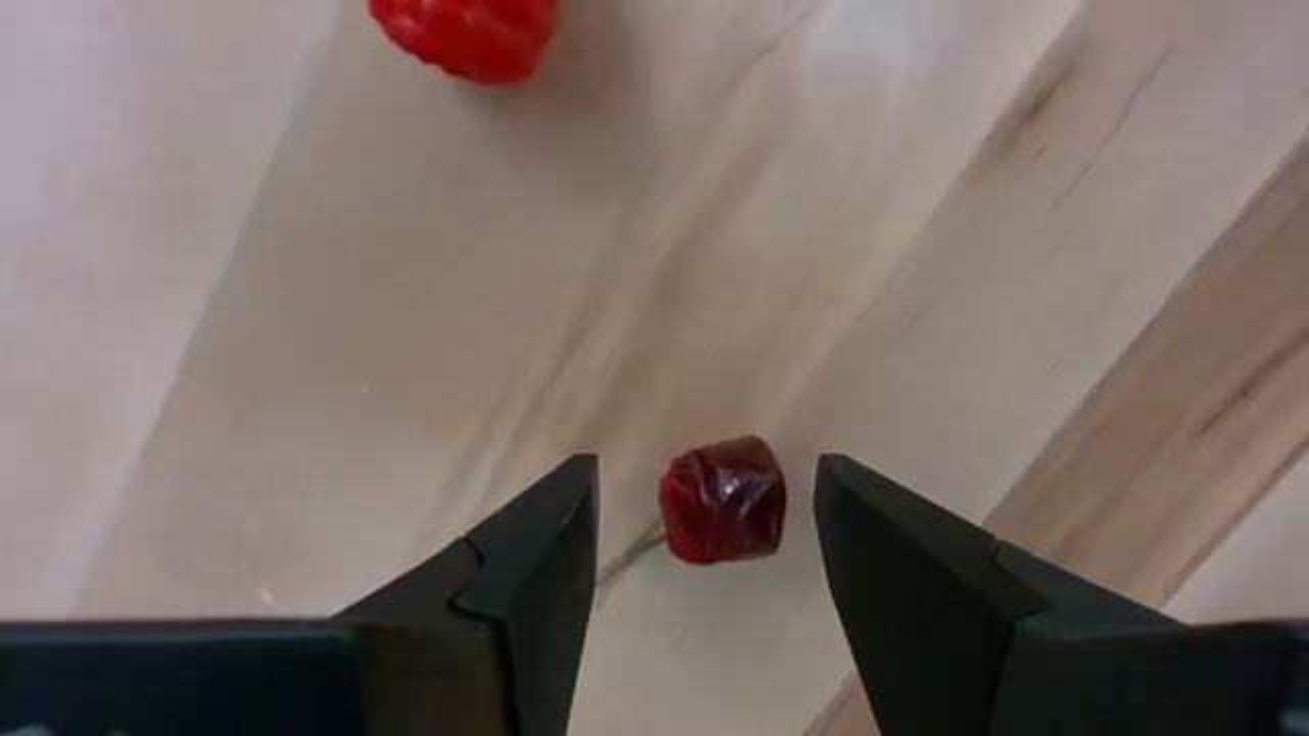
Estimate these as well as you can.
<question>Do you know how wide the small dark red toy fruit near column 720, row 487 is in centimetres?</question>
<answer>About 2.0 cm</answer>
